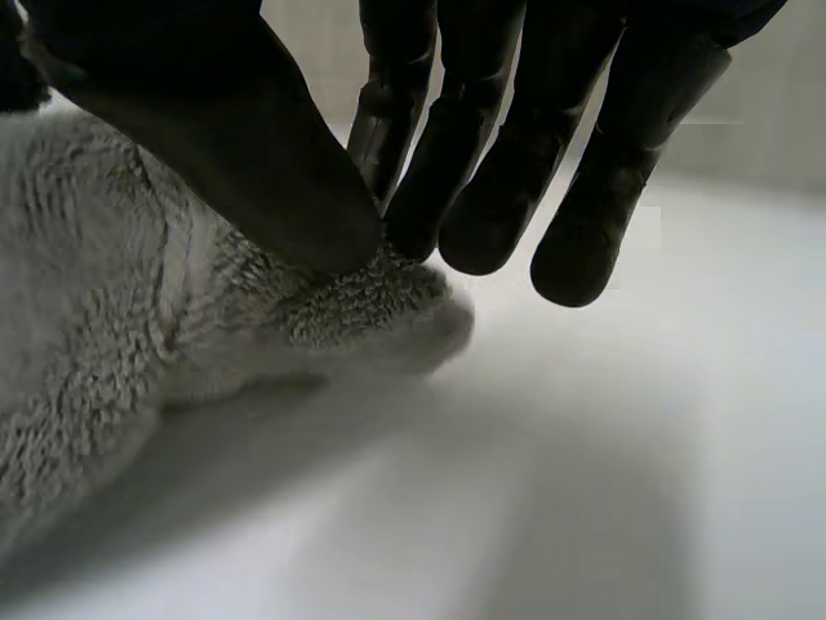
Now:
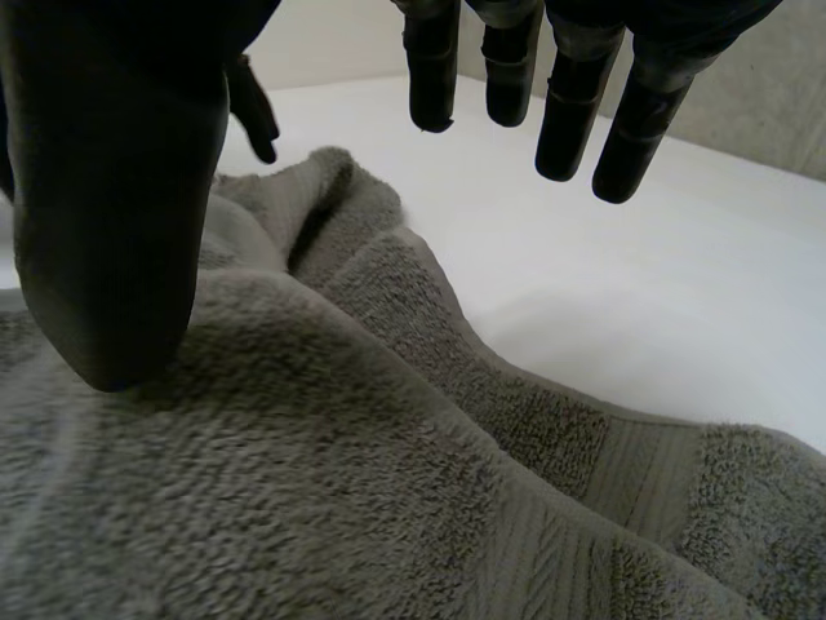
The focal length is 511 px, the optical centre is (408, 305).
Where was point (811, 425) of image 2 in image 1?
[529, 301]
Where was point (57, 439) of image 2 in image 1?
out of view
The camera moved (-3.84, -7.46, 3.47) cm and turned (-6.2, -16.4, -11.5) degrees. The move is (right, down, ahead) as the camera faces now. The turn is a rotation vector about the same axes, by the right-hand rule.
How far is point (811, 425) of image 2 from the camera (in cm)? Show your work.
In image 1: (529, 301)
Lens distortion: small
With the camera's turn undone = (529, 301) rotated by (6.2, 16.4, 11.5) degrees = (704, 285)
Parallax in y = 285 - 425 = -140 px
Pixels from centre = 285 - 305 = -20 px
Depth = (focal length * move down - pixels from centre * move ahead) / parallax = (511 * (-7.46) - (-20) * 3.47) / (-140) = (-3812.06 - (-69.4)) / (-140) = -3742.66 / (-140) = 26.7 cm
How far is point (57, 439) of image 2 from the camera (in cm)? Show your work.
In image 1: out of view, so can't triangulate
Depth by eye ~ 11.2 cm
